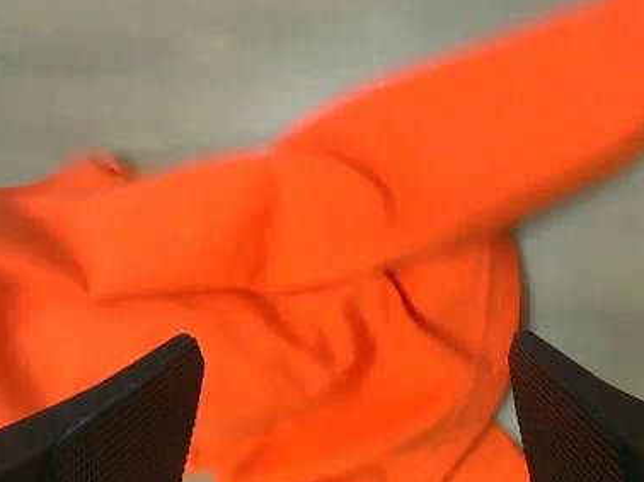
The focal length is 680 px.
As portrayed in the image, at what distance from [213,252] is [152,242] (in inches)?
1.43

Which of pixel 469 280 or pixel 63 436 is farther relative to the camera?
pixel 469 280

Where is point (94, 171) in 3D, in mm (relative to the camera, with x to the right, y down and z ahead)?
(-132, -40, 405)

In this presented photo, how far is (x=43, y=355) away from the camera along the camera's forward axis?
1.354ft

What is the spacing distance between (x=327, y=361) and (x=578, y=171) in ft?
0.464

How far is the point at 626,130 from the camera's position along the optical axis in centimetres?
24.8

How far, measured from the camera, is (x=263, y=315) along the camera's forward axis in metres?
0.333

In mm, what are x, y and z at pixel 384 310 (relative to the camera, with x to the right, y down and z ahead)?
(29, 32, 306)

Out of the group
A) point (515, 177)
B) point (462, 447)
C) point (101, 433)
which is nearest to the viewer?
point (101, 433)

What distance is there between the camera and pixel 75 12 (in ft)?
1.344

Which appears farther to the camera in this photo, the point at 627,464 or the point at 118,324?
the point at 118,324

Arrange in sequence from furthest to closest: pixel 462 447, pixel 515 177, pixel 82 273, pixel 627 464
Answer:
pixel 82 273 → pixel 462 447 → pixel 515 177 → pixel 627 464

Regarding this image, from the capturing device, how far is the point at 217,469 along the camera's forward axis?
0.350 m

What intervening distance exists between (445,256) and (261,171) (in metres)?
0.095

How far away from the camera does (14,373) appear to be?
0.421 metres

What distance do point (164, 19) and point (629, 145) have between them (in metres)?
0.253

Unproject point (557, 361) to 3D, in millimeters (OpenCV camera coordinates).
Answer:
(43, 22, 119)

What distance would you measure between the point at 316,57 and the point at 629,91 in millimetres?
149

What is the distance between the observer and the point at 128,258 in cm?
35.7

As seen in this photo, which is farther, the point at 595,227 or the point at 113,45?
the point at 113,45

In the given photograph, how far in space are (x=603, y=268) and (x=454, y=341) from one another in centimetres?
7.1

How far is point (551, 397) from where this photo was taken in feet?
0.369

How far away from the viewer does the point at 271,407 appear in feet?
1.074
